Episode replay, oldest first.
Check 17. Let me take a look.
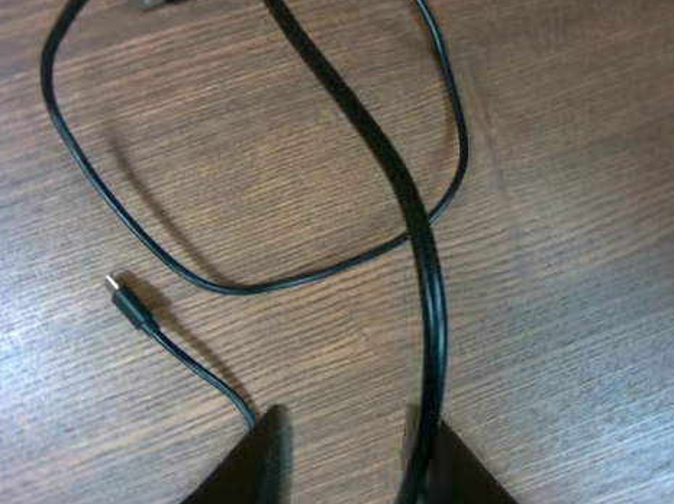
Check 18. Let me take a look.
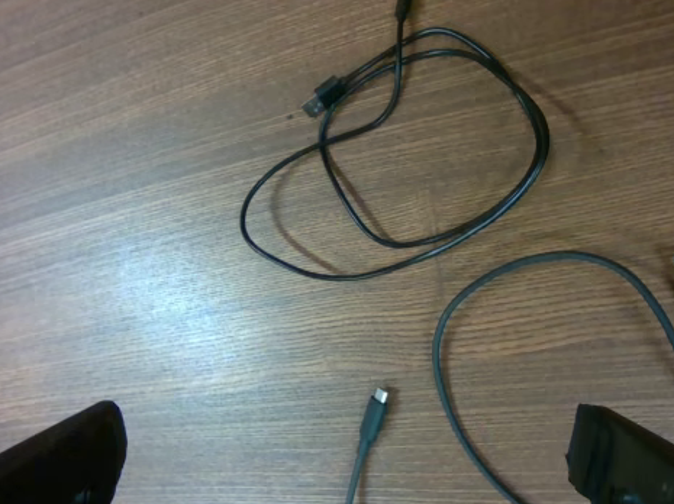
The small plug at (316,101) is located twenty-four centimetres from the end effector's fingertips.
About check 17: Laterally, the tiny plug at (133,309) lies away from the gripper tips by eight centimetres left.
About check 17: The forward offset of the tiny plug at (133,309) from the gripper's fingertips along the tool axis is eight centimetres.
